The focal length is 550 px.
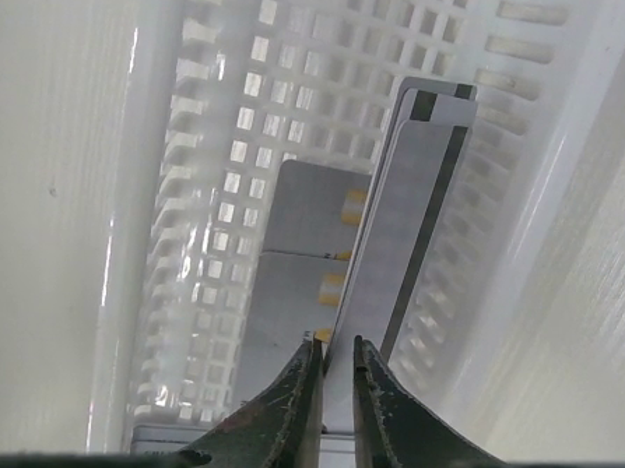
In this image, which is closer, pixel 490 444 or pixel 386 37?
pixel 386 37

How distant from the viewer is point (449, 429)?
84 millimetres

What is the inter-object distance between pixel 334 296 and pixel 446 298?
0.120ft

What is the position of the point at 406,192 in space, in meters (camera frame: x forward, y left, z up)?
(0.152, -0.026, 0.011)

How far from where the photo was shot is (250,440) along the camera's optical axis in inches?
3.13

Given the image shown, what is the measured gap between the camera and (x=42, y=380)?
0.267 meters

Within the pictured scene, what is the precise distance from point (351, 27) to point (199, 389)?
0.129 m

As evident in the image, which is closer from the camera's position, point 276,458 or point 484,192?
point 276,458

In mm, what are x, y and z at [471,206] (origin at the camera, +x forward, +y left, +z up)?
(167, -49, 9)

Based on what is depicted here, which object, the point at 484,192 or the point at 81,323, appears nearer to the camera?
the point at 484,192

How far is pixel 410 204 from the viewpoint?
15.3 cm

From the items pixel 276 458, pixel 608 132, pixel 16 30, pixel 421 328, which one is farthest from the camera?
pixel 16 30

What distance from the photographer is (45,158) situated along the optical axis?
9.14 inches

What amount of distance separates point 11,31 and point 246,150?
11.6cm

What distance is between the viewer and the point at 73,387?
26.1 cm

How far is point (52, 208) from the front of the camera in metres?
0.238

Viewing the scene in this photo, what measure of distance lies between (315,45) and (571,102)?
0.077 meters

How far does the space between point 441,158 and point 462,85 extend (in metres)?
0.020

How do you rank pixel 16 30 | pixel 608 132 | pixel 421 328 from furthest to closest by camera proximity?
pixel 16 30 > pixel 421 328 > pixel 608 132

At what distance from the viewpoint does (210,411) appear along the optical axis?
0.195 m

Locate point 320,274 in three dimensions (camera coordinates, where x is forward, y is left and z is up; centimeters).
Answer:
(17.4, -0.3, -1.3)

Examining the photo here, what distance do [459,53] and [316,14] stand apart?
4.4 cm

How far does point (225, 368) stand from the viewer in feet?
0.637
